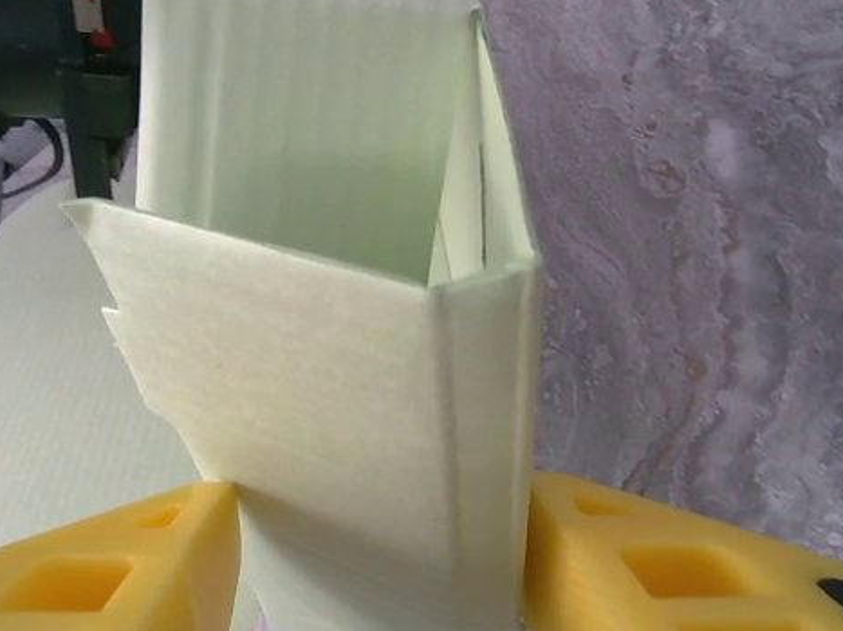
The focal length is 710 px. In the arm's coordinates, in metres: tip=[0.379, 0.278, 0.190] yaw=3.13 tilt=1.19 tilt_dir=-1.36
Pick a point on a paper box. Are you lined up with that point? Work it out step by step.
Paper box: at (325, 276)
Spot straight below the gripper: (375, 508)
Offset right in the picture ≈ 0.017 m (as if seen from straight overhead; perspective puts the point's pixel left of the landing spot)
Offset up in the picture ≈ 0.006 m
Picture right, in the arm's axes = (cos(yaw), sin(yaw)) = (cos(3.13), sin(3.13)) = (-1.000, 0.012)
Picture up, in the arm's axes = (-sin(yaw), cos(yaw)) = (-0.012, -1.000)
Move = offset right × picture right + offset up × picture up = 0.017 × (-1.000, 0.012) + 0.006 × (-0.012, -1.000) = (-0.017, -0.006) m
Goal = tip + move = (0.379, 0.278) + (-0.017, -0.006) = (0.362, 0.272) m
Distance to move = √((-0.017)² + (-0.006)²) = 0.018 m
Lined up (within 0.02 m)? 0.018 < 0.02, so yes
